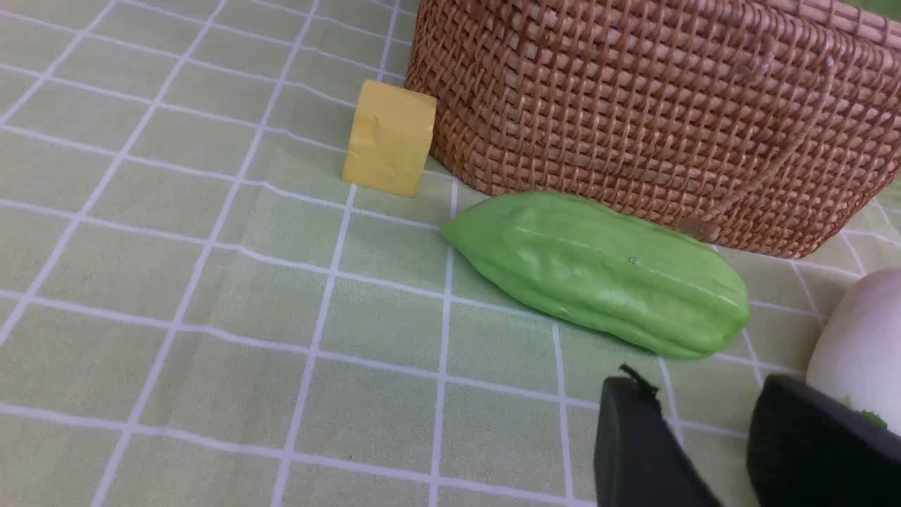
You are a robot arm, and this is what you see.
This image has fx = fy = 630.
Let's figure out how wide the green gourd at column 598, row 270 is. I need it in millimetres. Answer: 47
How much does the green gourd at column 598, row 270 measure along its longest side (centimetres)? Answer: 12.2
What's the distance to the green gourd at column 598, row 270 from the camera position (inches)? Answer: 9.6
